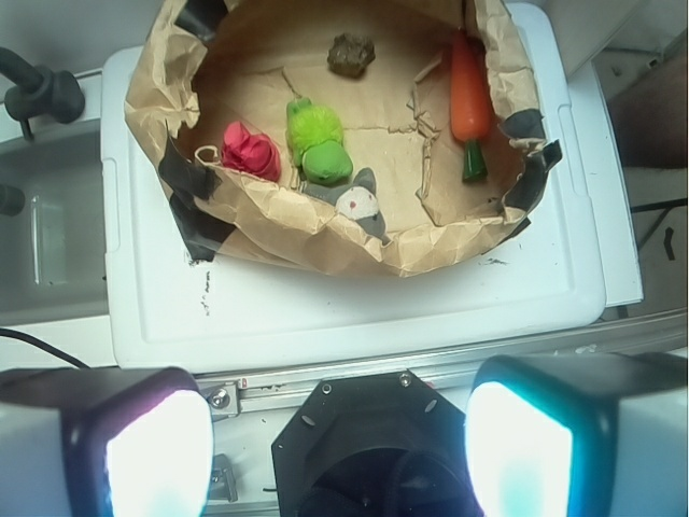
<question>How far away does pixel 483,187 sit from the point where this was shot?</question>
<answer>From the viewpoint of this photo, pixel 483,187 is 11.1 in away.</answer>
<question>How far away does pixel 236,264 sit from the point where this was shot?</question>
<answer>From the viewpoint of this photo, pixel 236,264 is 11.6 in away.</answer>
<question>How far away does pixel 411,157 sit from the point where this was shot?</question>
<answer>From the viewpoint of this photo, pixel 411,157 is 11.6 in away.</answer>
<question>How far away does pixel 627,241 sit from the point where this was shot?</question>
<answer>From the viewpoint of this photo, pixel 627,241 is 11.8 in away.</answer>
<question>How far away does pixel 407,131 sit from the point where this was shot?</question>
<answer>From the viewpoint of this photo, pixel 407,131 is 11.7 in away.</answer>
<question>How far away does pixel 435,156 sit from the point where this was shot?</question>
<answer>From the viewpoint of this photo, pixel 435,156 is 11.5 in away.</answer>
